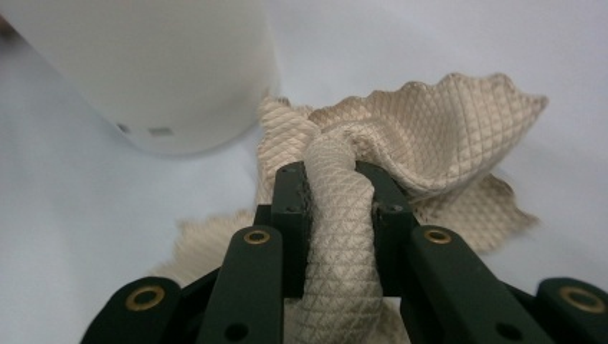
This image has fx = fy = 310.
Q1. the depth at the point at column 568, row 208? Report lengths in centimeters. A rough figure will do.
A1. approx. 11 cm

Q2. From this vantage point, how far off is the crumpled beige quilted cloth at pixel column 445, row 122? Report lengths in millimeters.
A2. approx. 92 mm

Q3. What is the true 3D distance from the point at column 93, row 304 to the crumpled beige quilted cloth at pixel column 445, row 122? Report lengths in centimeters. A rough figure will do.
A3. approx. 14 cm

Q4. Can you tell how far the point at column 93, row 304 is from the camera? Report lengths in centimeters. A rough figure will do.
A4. approx. 12 cm

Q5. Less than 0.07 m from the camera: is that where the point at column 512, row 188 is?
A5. no

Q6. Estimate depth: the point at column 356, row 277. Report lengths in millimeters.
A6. approx. 72 mm

